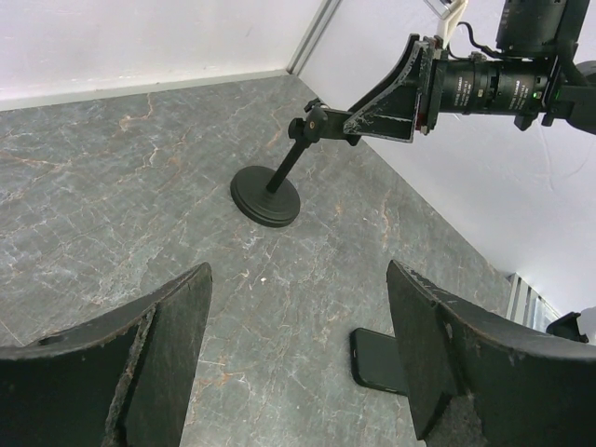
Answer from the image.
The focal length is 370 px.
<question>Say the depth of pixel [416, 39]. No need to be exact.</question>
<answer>37 centimeters.</answer>
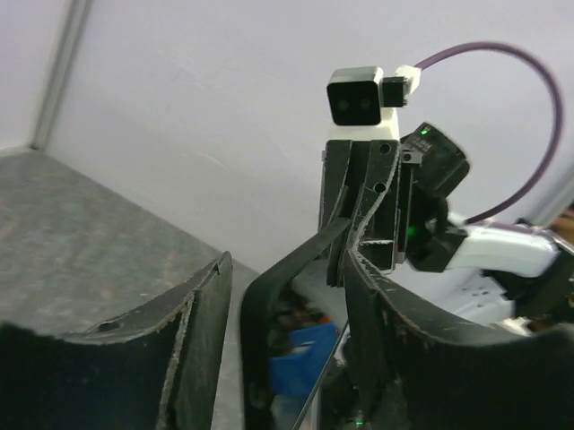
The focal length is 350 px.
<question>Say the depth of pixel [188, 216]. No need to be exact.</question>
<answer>81 centimeters.</answer>
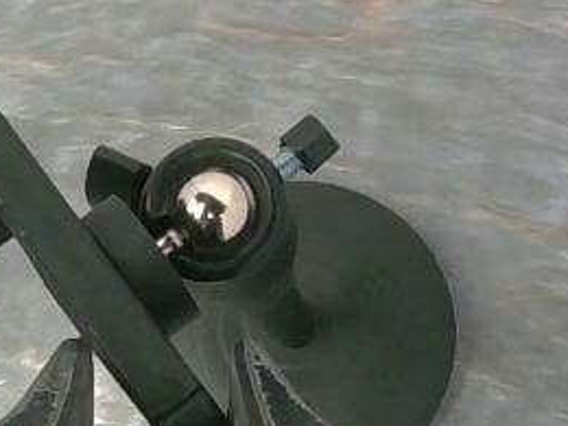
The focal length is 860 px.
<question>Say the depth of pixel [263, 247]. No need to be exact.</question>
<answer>15 centimeters.</answer>
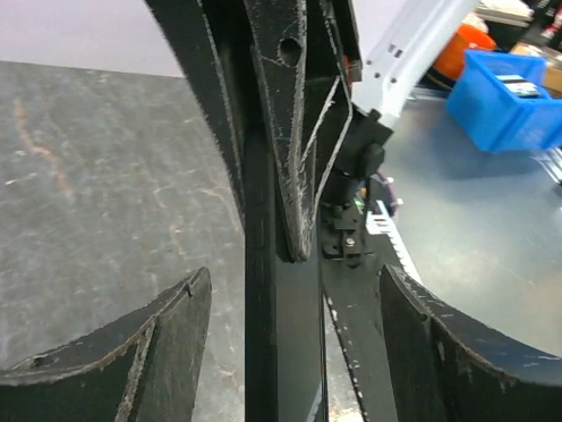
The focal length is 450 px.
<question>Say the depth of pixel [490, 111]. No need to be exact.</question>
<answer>74 centimeters.</answer>
